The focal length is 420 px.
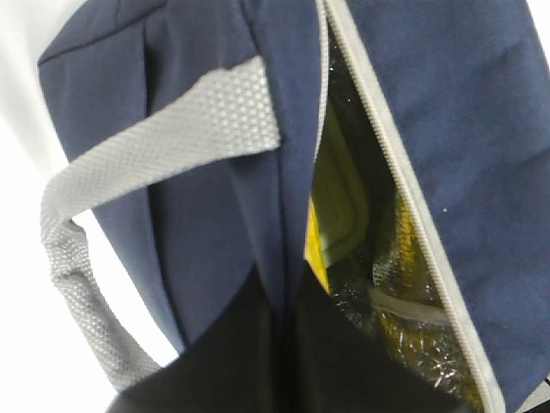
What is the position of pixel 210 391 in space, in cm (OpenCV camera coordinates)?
(-1.0, 2.8, 6.1)

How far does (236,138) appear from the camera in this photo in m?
0.091

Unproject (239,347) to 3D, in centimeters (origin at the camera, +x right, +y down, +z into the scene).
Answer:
(-0.7, 2.8, 7.8)

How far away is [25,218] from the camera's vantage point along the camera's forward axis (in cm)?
20.5

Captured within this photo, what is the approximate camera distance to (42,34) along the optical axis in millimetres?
183

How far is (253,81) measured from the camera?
0.090 meters

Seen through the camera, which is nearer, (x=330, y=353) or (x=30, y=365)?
(x=330, y=353)

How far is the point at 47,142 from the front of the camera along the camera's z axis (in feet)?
0.642

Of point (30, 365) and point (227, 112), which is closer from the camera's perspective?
point (227, 112)

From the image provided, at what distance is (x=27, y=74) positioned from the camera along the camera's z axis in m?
0.186

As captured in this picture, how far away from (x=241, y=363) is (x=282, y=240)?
3.1 centimetres

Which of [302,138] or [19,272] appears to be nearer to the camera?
[302,138]

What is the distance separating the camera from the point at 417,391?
6.3 cm

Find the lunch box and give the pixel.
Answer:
(339, 198)

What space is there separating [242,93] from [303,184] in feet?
0.080

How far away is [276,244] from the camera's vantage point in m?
0.097
